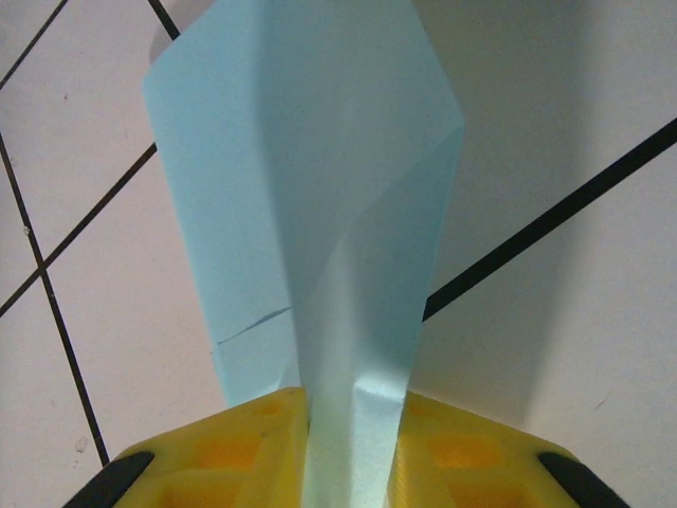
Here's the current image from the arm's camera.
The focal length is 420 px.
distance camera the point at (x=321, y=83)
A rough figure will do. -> Roughly 0.11 m
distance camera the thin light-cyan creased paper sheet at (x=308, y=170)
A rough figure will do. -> Roughly 0.11 m
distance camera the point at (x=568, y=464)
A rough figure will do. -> Roughly 0.06 m
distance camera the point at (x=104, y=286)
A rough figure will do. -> Roughly 0.15 m
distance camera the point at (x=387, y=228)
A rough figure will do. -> Roughly 0.10 m
